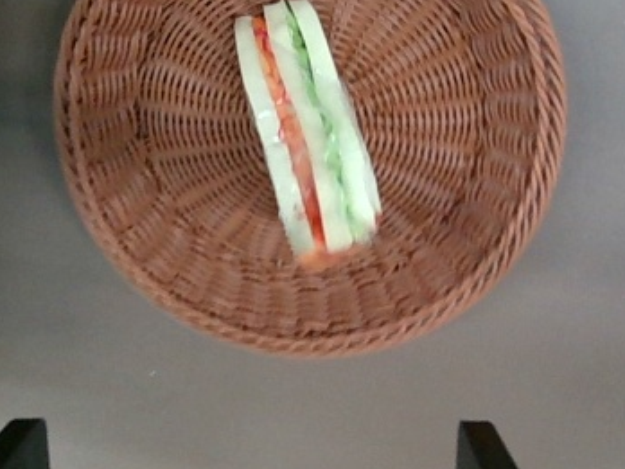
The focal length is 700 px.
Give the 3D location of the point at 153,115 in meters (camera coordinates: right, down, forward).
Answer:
(-0.102, -0.076, 0.445)

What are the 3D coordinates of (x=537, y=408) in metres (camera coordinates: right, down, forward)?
(0.172, 0.133, 0.536)

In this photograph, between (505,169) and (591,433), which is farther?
(591,433)

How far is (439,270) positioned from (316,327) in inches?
3.46

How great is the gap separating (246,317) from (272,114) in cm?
15.3

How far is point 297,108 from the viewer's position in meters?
0.365

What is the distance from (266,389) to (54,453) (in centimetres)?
19.2

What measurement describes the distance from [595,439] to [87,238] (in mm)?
413

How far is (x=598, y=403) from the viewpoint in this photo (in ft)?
1.741

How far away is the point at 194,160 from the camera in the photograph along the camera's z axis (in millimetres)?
454

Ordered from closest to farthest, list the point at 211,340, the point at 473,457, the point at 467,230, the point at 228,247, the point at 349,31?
1. the point at 473,457
2. the point at 349,31
3. the point at 467,230
4. the point at 228,247
5. the point at 211,340

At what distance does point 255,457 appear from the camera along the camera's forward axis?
1.868 feet

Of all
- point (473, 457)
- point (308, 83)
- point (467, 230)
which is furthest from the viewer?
point (467, 230)

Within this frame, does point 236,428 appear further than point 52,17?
Yes

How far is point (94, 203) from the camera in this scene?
16.72 inches

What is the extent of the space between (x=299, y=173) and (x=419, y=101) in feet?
0.372

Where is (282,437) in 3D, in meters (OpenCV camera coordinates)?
(-0.024, 0.161, 0.559)

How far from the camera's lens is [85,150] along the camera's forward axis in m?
0.417

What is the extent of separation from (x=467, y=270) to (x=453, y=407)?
0.504 ft

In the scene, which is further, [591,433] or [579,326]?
[591,433]

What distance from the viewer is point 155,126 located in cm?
44.5

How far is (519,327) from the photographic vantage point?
50.7 centimetres

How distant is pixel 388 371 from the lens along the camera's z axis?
52.8cm
